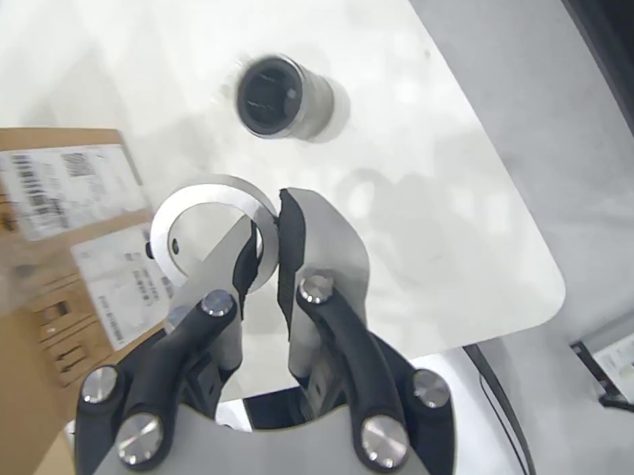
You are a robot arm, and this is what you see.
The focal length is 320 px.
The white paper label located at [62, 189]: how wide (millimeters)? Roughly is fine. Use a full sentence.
To grasp the white paper label located at [62, 189], the gripper must open about 74 millimetres.
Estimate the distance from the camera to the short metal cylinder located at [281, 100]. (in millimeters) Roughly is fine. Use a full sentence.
The short metal cylinder located at [281, 100] appears at a camera distance of 254 millimetres.
